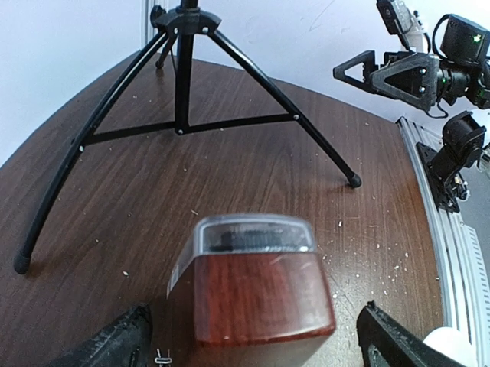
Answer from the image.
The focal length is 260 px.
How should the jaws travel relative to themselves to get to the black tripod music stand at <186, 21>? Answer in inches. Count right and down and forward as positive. [-2.8, -6.0, +8.0]
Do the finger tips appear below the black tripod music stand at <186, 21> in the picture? yes
